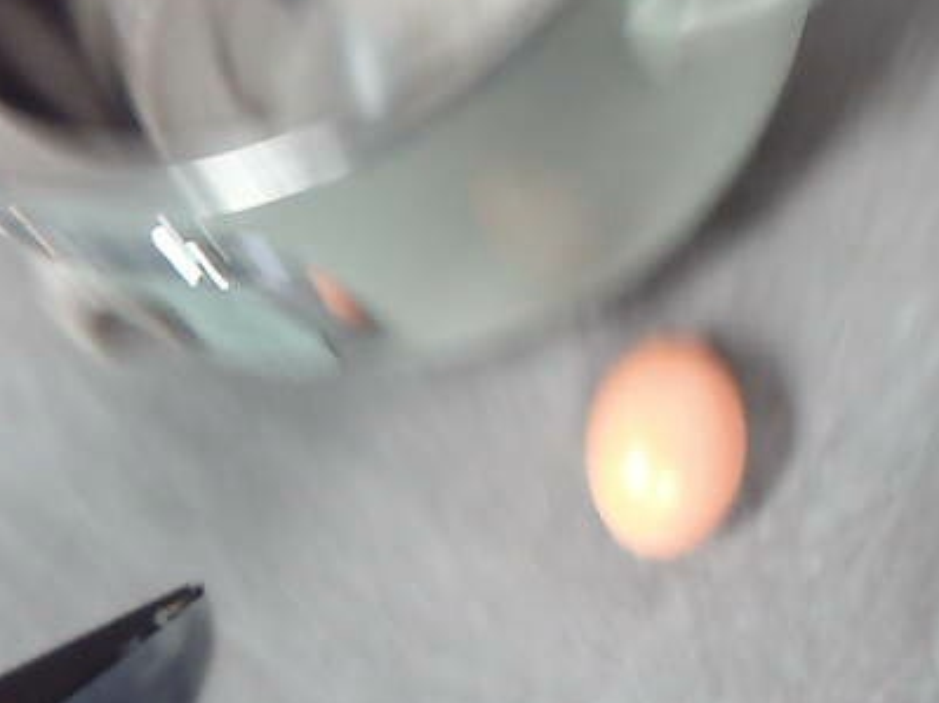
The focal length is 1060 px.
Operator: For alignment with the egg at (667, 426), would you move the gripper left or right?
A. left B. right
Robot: B.
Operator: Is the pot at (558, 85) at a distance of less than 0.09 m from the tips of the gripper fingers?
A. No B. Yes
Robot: A.
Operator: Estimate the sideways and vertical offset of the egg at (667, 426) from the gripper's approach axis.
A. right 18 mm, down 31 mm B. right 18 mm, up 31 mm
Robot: A.
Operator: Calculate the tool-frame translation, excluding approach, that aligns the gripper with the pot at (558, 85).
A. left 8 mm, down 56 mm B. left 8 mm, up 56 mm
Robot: B.
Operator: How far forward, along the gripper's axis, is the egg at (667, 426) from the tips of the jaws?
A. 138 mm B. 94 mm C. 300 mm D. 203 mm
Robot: A.
